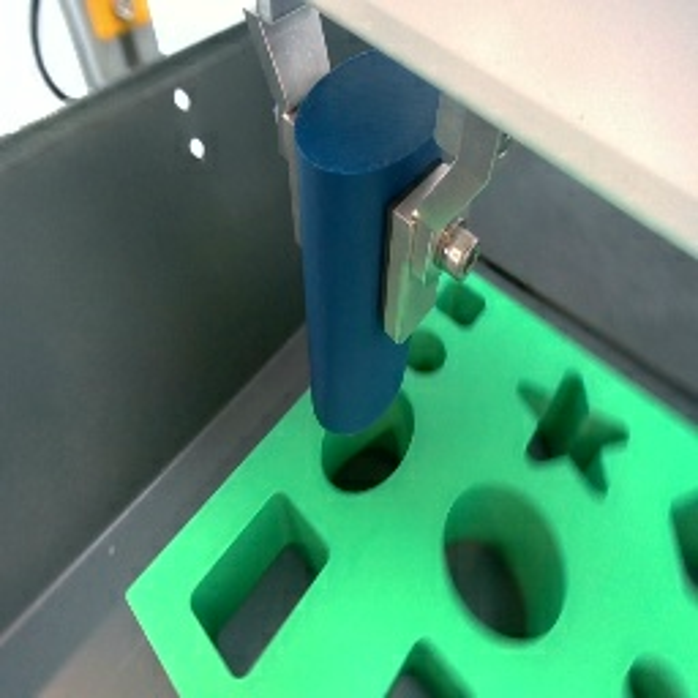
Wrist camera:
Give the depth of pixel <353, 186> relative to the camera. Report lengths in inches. About 4.4 inches from the camera.
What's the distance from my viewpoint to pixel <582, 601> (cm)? 17.5 centimetres.
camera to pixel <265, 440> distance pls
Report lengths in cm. Somewhere near 21.2 centimetres.
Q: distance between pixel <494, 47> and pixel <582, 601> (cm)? roughly 17.4 centimetres
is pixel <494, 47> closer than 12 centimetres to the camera yes
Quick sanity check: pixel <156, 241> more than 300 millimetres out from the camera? no
